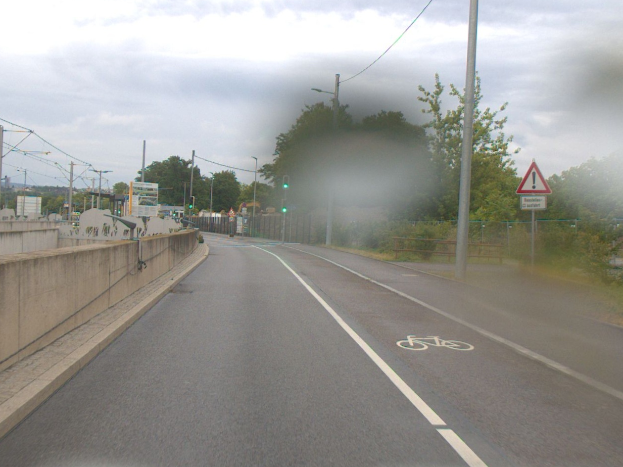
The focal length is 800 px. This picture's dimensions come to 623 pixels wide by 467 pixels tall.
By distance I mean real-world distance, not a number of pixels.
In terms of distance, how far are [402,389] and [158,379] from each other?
234cm

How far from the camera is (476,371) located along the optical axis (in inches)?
338

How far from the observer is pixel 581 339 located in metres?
11.1

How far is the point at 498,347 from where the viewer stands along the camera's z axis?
33.4ft

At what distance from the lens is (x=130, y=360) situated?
8659 mm

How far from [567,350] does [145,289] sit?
29.6ft

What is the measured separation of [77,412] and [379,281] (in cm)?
1490

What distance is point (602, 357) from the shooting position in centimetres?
912

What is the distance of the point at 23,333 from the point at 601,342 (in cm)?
738

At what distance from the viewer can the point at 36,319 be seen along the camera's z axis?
8130 millimetres

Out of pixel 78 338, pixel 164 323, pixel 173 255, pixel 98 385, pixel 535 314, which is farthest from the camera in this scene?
pixel 173 255

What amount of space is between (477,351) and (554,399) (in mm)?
2686

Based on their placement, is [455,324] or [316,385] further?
[455,324]

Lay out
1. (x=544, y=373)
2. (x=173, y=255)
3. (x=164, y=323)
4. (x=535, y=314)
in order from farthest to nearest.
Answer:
(x=173, y=255) → (x=535, y=314) → (x=164, y=323) → (x=544, y=373)

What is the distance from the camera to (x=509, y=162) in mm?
59964

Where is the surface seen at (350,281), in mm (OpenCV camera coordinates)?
(1020, 1191, 21089)

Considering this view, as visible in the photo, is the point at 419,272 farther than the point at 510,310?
Yes

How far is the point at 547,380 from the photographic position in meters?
8.19

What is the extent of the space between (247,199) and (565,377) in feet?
215

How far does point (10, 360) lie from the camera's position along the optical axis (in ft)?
24.0

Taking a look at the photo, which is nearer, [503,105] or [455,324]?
[455,324]

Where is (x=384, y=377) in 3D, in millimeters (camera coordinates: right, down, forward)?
(740, 1401, 8249)

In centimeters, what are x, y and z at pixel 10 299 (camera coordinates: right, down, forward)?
(-277, 58, 724)
